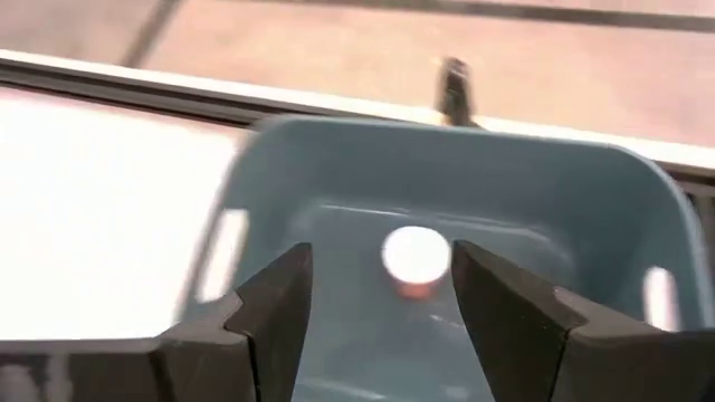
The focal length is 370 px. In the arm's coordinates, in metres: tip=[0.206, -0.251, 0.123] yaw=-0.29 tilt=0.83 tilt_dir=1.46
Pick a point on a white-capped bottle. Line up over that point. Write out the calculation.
White-capped bottle: pixel (417, 257)
Where the gripper would land: (410, 317)
Error right in the image ~ 0.007 m
Error up in the image ~ 0.018 m
Image right, in the arm's axes = (cos(yaw), sin(yaw)) = (cos(-0.29), sin(-0.29)) = (0.958, -0.286)
Image up, in the arm's axes = (-sin(yaw), cos(yaw)) = (0.286, 0.958)
Move = error right * image right + error up * image up = 0.007 * (0.958, -0.286) + 0.018 * (0.286, 0.958) = (0.012, 0.015) m
New position = tip + move = (0.206, -0.251) + (0.012, 0.015) = (0.218, -0.236) m
Length of the move = sqrt(0.012**2 + 0.015**2) = 0.019 m
Lined up before the move (within 0.02 m)? 0.019 < 0.02, so yes
